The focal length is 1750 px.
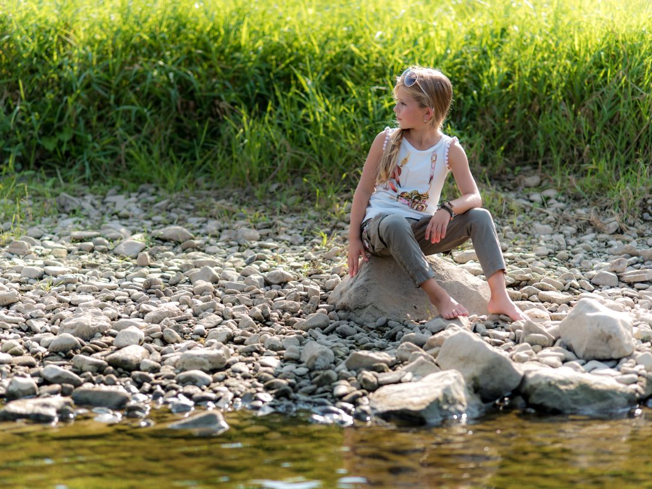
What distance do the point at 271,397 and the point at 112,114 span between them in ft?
20.8

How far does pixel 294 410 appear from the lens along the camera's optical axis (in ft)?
21.2

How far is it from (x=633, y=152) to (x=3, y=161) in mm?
4566

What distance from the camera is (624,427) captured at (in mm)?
6089

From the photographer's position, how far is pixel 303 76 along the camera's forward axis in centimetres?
1252

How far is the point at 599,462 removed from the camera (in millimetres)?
5509

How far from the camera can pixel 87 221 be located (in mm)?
11358

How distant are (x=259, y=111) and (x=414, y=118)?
4789mm

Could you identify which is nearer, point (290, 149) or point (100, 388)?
point (100, 388)

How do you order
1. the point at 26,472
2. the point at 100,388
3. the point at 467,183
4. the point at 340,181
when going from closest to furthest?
the point at 26,472 → the point at 100,388 → the point at 467,183 → the point at 340,181

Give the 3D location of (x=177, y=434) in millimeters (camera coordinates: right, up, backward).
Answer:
(-503, -645, -5927)

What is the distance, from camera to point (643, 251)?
32.3ft

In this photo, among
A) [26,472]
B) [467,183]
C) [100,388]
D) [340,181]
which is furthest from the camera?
[340,181]

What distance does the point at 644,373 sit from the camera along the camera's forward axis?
6676 millimetres

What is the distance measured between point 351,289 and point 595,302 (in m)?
1.42

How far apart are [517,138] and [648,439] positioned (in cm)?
640

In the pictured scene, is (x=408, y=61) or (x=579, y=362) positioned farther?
(x=408, y=61)

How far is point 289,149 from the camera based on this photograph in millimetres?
11944

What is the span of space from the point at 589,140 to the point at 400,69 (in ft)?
4.75

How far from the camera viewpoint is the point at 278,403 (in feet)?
21.5

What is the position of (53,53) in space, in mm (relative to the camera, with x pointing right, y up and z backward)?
(-2020, 1416, -12972)

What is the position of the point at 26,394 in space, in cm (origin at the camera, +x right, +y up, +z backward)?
(-114, -57, -666)

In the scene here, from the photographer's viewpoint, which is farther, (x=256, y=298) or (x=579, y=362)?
(x=256, y=298)
